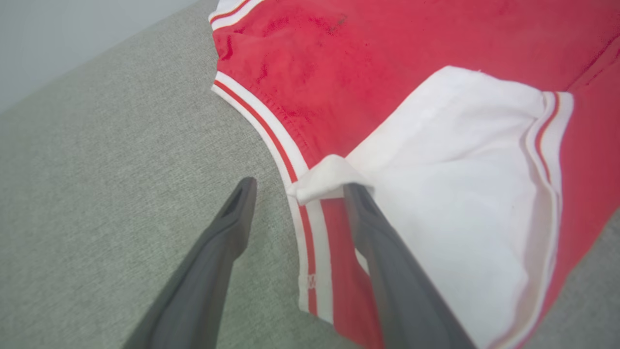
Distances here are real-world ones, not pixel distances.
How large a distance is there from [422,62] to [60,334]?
26.3 centimetres

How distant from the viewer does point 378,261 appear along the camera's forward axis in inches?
2.74

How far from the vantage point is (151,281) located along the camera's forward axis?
12.0cm

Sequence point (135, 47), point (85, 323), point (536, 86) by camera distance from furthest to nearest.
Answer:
1. point (135, 47)
2. point (536, 86)
3. point (85, 323)

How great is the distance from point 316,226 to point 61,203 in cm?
17.3

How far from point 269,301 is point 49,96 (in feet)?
0.990

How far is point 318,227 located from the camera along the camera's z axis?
0.120 metres

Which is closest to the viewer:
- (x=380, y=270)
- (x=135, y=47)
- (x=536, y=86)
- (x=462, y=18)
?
(x=380, y=270)

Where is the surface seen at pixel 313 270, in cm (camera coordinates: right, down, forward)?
(0.2, 5.0, 11.3)

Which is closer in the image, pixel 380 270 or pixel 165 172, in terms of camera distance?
pixel 380 270

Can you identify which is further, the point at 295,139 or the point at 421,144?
the point at 295,139

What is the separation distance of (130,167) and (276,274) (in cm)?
12.1

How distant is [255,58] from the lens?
16.0 centimetres

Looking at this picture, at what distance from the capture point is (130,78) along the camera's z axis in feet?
0.668

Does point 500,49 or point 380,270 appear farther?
point 500,49

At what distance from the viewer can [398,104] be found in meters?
0.139

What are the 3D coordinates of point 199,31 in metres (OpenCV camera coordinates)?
(-0.104, -0.128, 0.221)

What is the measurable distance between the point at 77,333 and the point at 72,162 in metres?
0.117

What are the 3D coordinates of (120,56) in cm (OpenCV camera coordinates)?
(-19.0, -11.1, 23.1)

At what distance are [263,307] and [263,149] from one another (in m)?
0.084

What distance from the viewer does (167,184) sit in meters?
0.143

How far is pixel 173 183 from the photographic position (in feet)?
0.469

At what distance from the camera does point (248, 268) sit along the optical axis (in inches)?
4.60
